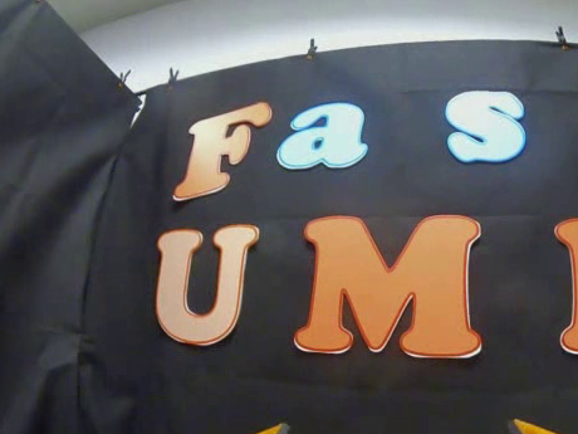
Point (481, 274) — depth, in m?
0.72 m
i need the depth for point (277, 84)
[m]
1.24 m
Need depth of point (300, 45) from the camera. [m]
1.47 m
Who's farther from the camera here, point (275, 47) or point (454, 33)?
Point (275, 47)
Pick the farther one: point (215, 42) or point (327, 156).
Point (215, 42)
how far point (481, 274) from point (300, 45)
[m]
1.21 m
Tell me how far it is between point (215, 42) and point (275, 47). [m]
0.38 m
